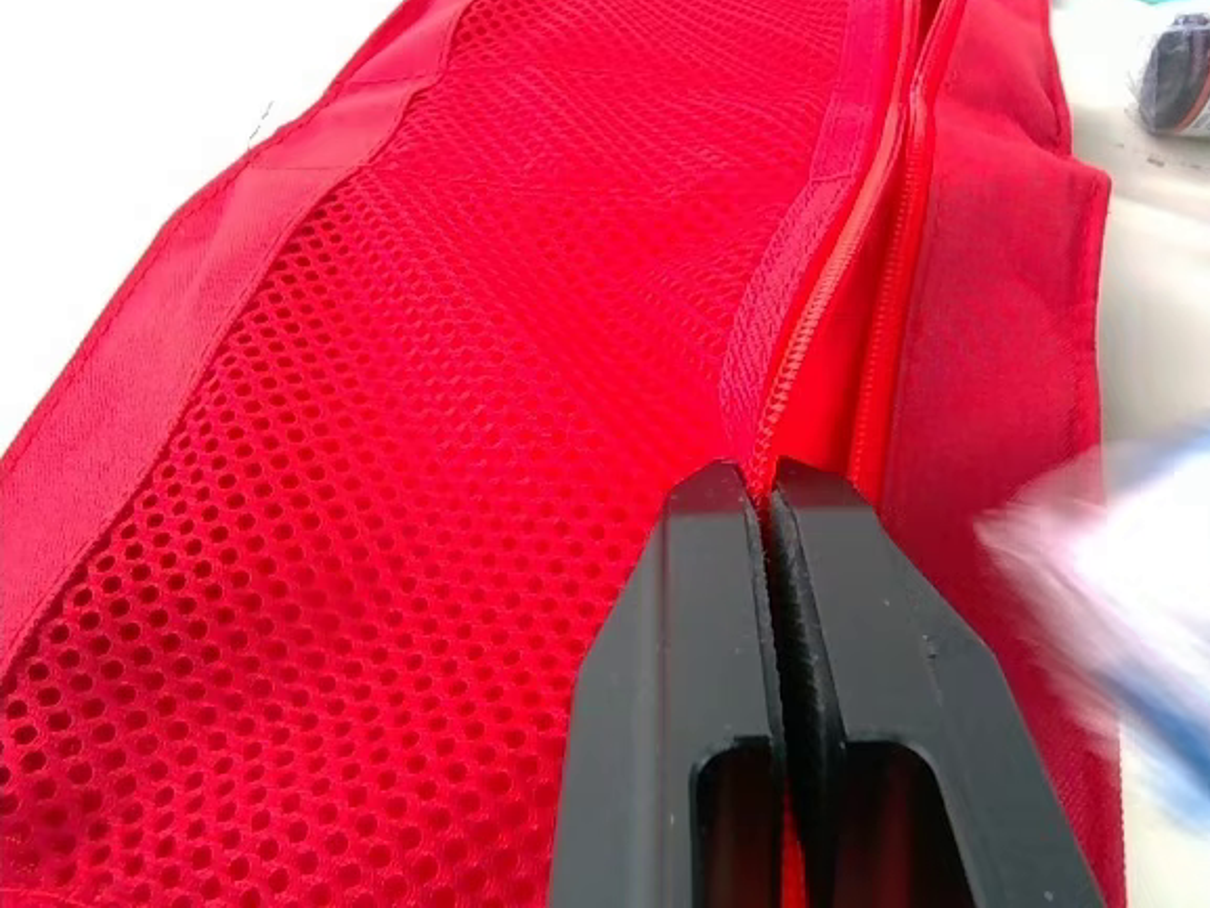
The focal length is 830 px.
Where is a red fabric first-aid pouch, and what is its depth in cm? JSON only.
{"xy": [682, 185], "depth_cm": 15.6}
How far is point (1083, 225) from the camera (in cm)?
16.3
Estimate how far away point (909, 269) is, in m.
0.125
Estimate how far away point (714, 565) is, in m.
0.071
